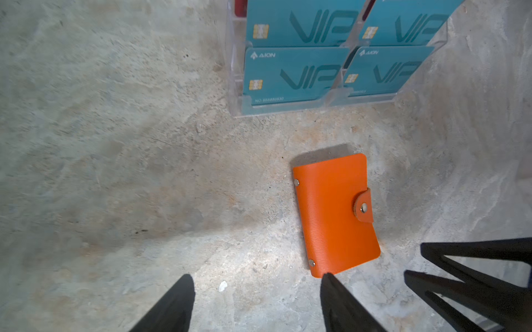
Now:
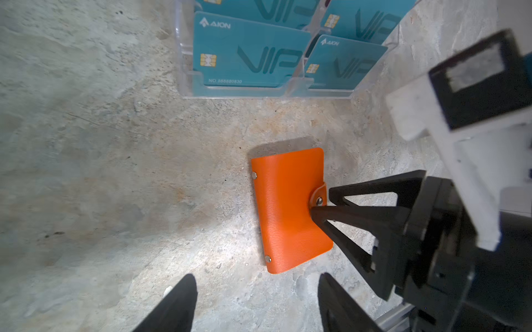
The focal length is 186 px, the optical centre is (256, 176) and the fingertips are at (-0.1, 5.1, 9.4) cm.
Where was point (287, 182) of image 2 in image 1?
[329, 188]
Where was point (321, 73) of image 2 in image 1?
[360, 81]
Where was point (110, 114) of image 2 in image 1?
[179, 135]
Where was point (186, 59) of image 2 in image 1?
[237, 86]
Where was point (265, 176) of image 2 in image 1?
[306, 183]
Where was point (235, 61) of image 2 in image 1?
[278, 82]
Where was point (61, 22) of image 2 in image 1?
[148, 70]
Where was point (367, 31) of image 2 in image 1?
[410, 35]
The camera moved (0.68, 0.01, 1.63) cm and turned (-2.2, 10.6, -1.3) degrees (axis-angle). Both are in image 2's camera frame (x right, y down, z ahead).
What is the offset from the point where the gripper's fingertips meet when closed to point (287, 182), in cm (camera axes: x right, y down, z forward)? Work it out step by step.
Match in image 1: (329, 188)
Lens distortion: small
Without the rotation = (329, 188) rotated by (2.2, -10.6, 1.3) degrees = (291, 182)
Disparity in x = 291 - 287 = 4 px, too small to triangulate
Estimated depth ≈ 17.7 cm
Right of the camera = (x - centre x) · depth / focal length = (287 - 256) · 17.7 / 186 = 2.9 cm
Down from the camera = (y - centre y) · depth / focal length = (182 - 176) · 17.7 / 186 = 0.6 cm
From the fingertips = (right, down, depth) - fingertips = (2.9, 0.6, 17.7) - (-0.1, 5.1, 9.4) = (3.0, -4.5, 8.3) cm
Between the fingers? no
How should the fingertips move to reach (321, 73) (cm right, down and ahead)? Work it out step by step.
Match in image 1: (360, 81)
Lens distortion: small
Without the rotation = (360, 81) rotated by (2.2, -10.6, 1.3) degrees = (322, 82)
Disparity in y = 82 - 73 = 9 px, too small to triangulate
Estimated depth ≈ 17.6 cm
Right of the camera ≈ 6.2 cm
Down from the camera ≈ -9.2 cm
From the fingertips = (right, down, depth) - fingertips = (6.2, -9.2, 17.6) - (-0.1, 5.1, 9.4) = (6.3, -14.3, 8.2) cm
Between the fingers? no
